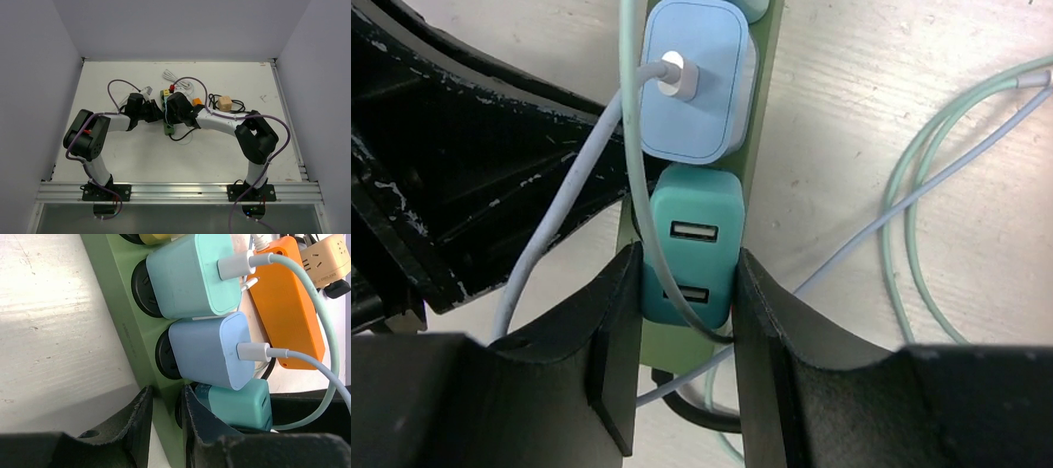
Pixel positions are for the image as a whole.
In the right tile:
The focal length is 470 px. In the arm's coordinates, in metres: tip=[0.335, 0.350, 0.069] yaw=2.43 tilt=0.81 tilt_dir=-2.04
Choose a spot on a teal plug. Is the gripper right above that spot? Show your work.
Teal plug: pixel (693, 232)
Where the gripper would land: (688, 259)
Error right in the picture ~ 0.007 m
Error up in the picture ~ 0.012 m
Picture right, in the arm's axes = (cos(yaw), sin(yaw)) = (cos(2.43), sin(2.43)) = (-0.757, 0.653)
Picture up, in the arm's axes = (-sin(yaw), cos(yaw)) = (-0.653, -0.757)
Move = error right * picture right + error up * picture up = 0.007 * (-0.757, 0.653) + 0.012 * (-0.653, -0.757) = (-0.013, -0.005) m
Goal = tip + move = (0.335, 0.350) + (-0.013, -0.005) = (0.322, 0.345) m
Distance to move = sqrt((-0.013)**2 + (-0.005)**2) = 0.014 m
Lined up (within 0.02 m)? 0.014 < 0.02, so yes
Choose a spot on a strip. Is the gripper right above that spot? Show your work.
Strip: pixel (681, 347)
Where the gripper would land: (688, 259)
Error right in the picture ~ -0.009 m
Error up in the picture ~ -0.039 m
Picture right, in the arm's axes = (cos(yaw), sin(yaw)) = (cos(2.43), sin(2.43)) = (-0.757, 0.653)
Picture up, in the arm's axes = (-sin(yaw), cos(yaw)) = (-0.653, -0.757)
Move = error right * picture right + error up * picture up = -0.009 * (-0.757, 0.653) + (-0.039) * (-0.653, -0.757) = (0.032, 0.024) m
Goal = tip + move = (0.335, 0.350) + (0.032, 0.024) = (0.367, 0.374) m
Distance to move = sqrt(0.032**2 + 0.024**2) = 0.040 m
Lined up (within 0.02 m)? 0.040 >= 0.02, so no
